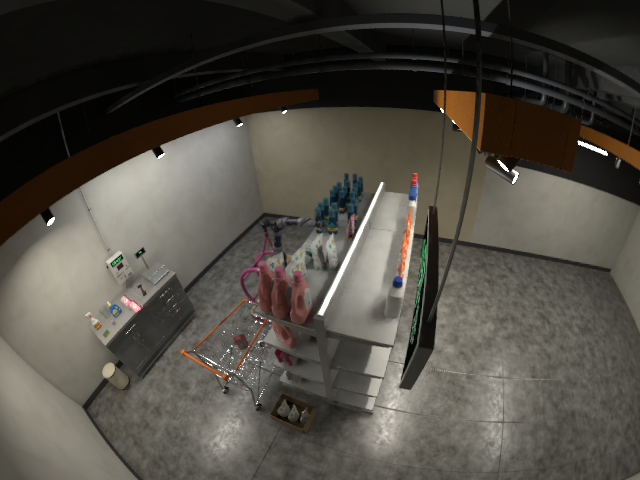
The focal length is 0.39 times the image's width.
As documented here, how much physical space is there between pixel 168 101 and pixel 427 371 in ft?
16.577

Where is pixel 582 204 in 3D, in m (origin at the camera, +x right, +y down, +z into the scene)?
(4.894, -0.662, 2.747)

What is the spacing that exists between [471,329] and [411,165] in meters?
2.786

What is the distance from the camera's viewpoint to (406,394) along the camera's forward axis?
2273mm

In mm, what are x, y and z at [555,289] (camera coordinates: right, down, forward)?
(4251, 894, 3003)

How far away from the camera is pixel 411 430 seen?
6.278 ft

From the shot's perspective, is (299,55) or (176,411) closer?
(176,411)

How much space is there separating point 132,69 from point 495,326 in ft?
17.111

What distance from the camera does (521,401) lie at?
179.9 cm

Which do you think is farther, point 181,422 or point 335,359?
point 181,422

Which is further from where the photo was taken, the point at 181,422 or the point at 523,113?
the point at 181,422

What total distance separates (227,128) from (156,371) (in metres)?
4.231

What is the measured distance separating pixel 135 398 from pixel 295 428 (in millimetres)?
2232

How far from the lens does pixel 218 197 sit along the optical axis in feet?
14.163

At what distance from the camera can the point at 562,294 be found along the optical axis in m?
2.872

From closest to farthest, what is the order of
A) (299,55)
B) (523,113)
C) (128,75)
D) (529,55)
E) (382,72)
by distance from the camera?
(523,113) → (128,75) → (529,55) → (382,72) → (299,55)

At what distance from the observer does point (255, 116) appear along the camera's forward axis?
447.3 centimetres

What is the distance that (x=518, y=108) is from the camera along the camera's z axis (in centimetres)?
47.8

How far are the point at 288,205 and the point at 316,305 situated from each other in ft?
13.180

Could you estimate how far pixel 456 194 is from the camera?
12.732 feet

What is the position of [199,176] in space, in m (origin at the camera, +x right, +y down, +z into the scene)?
(-2.036, -1.073, 3.782)

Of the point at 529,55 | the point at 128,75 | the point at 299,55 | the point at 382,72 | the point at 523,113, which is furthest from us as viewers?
the point at 299,55

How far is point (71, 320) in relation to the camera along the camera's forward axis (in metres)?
1.871
